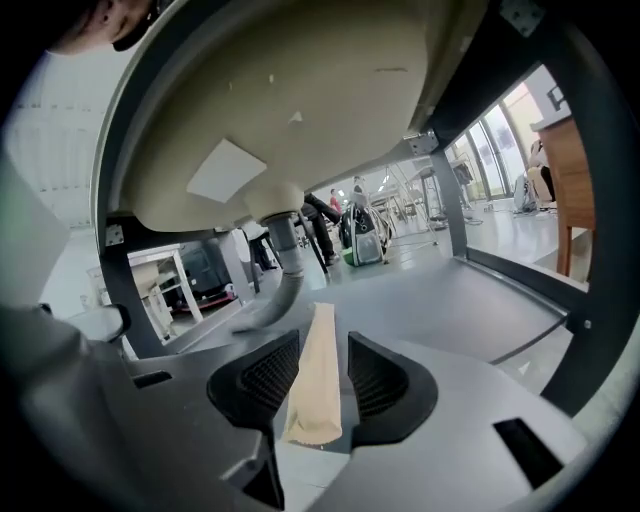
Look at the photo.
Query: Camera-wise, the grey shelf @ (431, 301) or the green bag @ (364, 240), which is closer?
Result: the grey shelf
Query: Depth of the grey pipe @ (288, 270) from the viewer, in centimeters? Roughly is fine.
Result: around 21 centimeters
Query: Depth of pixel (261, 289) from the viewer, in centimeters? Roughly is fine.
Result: around 122 centimeters
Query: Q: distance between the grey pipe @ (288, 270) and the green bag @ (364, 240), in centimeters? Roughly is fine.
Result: around 74 centimeters
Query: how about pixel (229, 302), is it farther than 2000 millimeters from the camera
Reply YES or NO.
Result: NO
